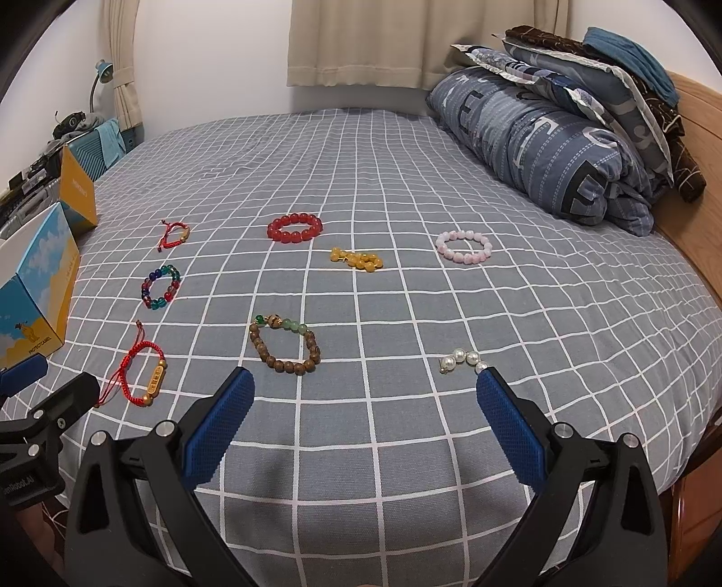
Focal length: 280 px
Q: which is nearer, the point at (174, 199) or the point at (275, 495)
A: The point at (275, 495) is nearer.
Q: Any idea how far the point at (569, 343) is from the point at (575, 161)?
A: Straight line: 14.4in.
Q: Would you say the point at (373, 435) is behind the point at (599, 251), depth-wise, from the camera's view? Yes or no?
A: no
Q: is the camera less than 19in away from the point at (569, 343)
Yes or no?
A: yes
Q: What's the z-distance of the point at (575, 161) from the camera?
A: Approximately 14.2in.
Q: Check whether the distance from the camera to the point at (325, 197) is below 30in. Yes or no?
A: yes
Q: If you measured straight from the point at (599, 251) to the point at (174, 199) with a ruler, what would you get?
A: Just about 32.6in.
